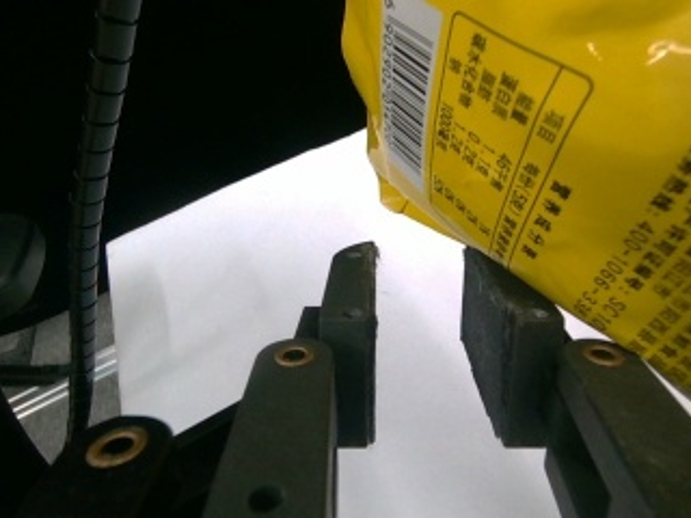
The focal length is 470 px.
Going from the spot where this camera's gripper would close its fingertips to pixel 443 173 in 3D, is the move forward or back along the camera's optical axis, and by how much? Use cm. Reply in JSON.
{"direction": "back", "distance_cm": 3.1}

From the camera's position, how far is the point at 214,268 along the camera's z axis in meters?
0.33

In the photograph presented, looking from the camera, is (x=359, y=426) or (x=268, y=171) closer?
(x=359, y=426)

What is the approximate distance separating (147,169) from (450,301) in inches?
28.51

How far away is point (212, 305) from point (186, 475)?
0.25 metres

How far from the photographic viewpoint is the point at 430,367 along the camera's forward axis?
23.4 centimetres

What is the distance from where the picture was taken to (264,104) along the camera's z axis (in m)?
0.83

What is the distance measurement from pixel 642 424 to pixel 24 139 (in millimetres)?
977

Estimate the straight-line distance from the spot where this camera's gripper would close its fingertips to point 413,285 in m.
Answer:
0.17

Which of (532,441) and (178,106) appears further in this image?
(178,106)

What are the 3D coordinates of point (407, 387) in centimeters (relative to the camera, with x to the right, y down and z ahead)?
(3.1, 6.4, 23.1)

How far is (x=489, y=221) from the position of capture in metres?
0.08

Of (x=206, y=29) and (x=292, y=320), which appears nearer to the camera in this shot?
(x=292, y=320)

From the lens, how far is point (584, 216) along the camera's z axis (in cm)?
6.2

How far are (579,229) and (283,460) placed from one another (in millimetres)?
49

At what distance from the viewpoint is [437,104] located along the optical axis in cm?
7.4

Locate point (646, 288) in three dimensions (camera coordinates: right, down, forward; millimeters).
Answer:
(41, 4, 60)

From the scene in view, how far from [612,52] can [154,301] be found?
1.060 feet

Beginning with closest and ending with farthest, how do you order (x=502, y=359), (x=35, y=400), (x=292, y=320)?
1. (x=502, y=359)
2. (x=292, y=320)
3. (x=35, y=400)

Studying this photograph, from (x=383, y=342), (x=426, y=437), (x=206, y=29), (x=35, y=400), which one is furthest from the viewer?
(x=35, y=400)

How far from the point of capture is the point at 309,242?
32.6 centimetres

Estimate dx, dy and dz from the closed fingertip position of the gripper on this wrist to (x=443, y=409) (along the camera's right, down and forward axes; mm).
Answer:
(28, 64, 106)

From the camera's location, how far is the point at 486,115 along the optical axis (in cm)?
6.7

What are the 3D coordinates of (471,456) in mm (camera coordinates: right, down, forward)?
(55, 85, 198)

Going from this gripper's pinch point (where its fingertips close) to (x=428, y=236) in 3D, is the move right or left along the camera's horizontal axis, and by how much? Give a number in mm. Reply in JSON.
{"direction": "right", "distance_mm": 36}

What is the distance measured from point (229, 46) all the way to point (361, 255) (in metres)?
0.76

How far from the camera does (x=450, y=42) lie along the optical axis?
2.61 inches
